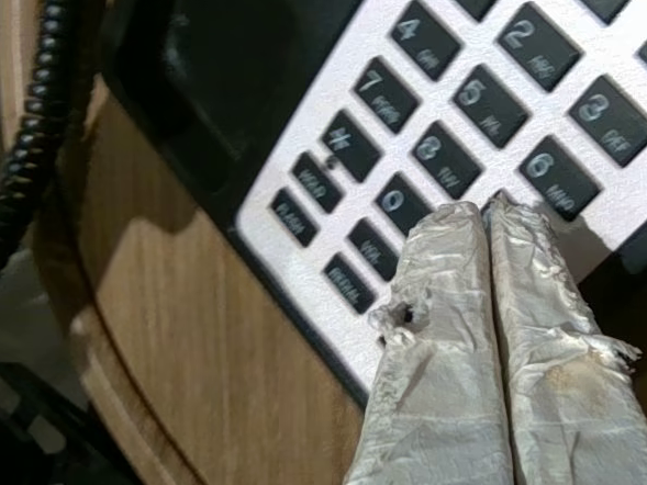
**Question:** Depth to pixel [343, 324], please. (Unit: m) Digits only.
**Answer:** 0.185

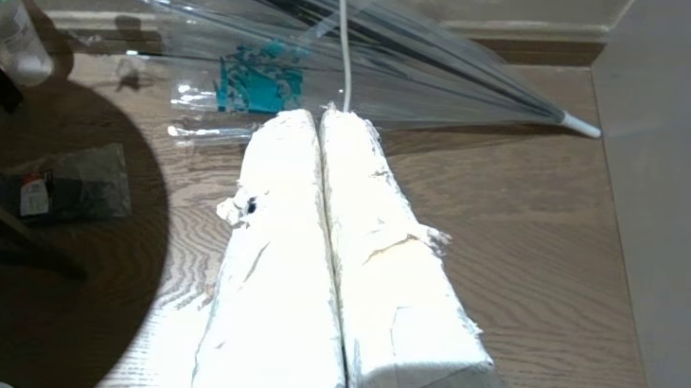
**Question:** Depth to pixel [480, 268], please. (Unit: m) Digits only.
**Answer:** 0.788

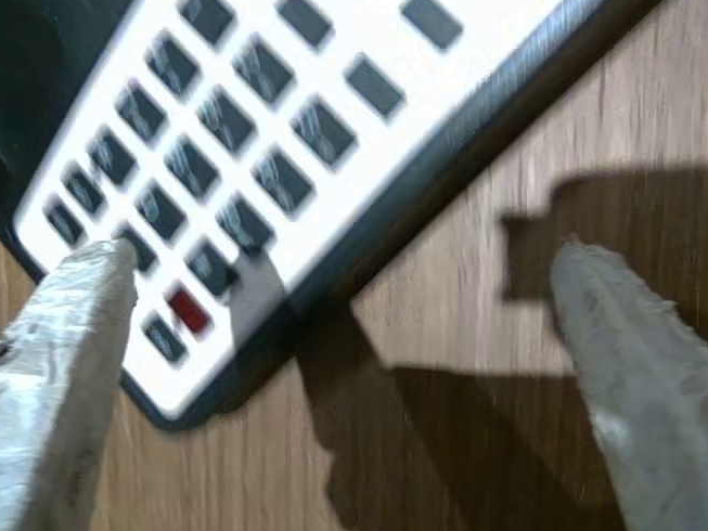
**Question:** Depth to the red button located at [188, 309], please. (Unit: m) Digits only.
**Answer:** 0.188

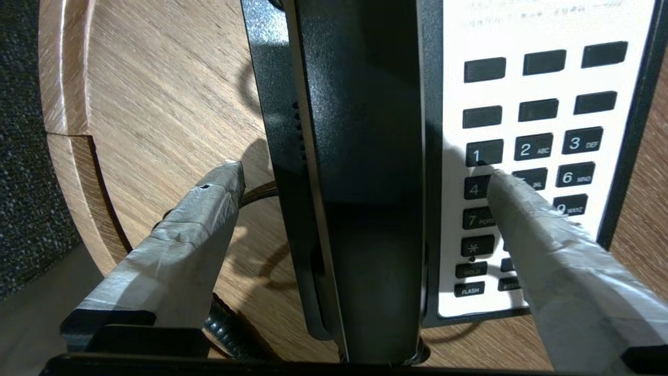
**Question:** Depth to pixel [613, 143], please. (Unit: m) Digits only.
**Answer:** 0.139

